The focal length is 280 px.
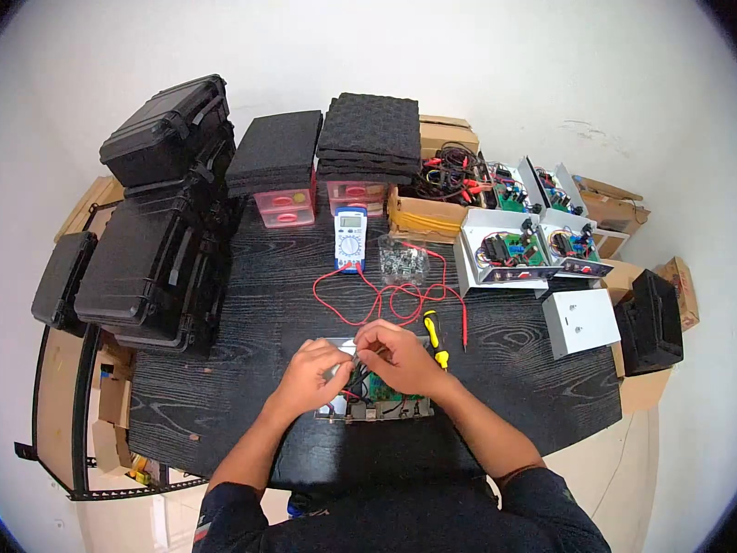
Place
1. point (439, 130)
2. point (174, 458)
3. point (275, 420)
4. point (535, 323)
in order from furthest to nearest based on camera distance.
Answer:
point (439, 130) → point (535, 323) → point (174, 458) → point (275, 420)

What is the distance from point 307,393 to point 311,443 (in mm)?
163

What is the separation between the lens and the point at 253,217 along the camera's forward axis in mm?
708

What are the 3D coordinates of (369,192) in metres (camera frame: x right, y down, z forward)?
(0.002, -0.194, 0.637)

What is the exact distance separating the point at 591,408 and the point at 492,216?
525mm

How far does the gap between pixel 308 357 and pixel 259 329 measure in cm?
22.2

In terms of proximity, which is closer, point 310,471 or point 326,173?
point 310,471

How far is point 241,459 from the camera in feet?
1.10

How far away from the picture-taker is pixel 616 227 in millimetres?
1259

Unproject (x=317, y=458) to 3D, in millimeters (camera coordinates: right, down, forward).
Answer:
(-91, 332, 431)

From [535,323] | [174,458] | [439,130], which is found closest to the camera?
[174,458]

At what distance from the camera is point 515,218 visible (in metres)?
0.60

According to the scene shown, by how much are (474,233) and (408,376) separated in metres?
0.35

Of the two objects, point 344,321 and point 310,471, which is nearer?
point 310,471

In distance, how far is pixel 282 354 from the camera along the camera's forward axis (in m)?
0.53

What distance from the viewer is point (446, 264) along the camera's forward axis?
2.069ft

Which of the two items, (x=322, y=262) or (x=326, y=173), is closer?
(x=326, y=173)

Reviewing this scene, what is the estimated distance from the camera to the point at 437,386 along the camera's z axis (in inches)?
14.52

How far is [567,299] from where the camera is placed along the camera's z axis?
20.75 inches

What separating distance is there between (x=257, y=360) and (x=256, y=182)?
14.25 inches

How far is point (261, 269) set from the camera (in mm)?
621

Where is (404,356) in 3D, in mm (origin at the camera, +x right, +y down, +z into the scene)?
(49, 110, 376)

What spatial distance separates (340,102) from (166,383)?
30.17 inches
